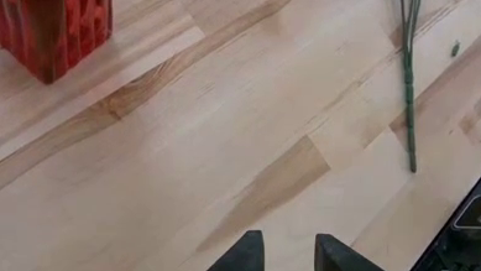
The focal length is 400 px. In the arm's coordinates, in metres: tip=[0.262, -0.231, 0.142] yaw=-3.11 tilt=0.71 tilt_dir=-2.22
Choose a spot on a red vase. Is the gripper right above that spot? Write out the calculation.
Red vase: pixel (38, 9)
Going straight down, the gripper lands at: (160, 256)
Gap right in the picture ≈ -0.073 m
Gap up in the picture ≈ 0.110 m
Picture right, in the arm's axes = (cos(yaw), sin(yaw)) = (cos(-3.11), sin(-3.11)) = (-1.000, -0.032)
Picture up, in the arm's axes = (-sin(yaw), cos(yaw)) = (0.032, -1.000)
Move = gap right × picture right + gap up × picture up = -0.073 × (-1.000, -0.032) + 0.110 × (0.032, -1.000) = (0.077, -0.108) m
Goal = tip + move = (0.262, -0.231) + (0.077, -0.108) = (0.339, -0.339) m
Distance to move = √(0.077² + (-0.108)²) = 0.133 m
Lined up (within 0.02 m)? 0.133 ≥ 0.02, so no
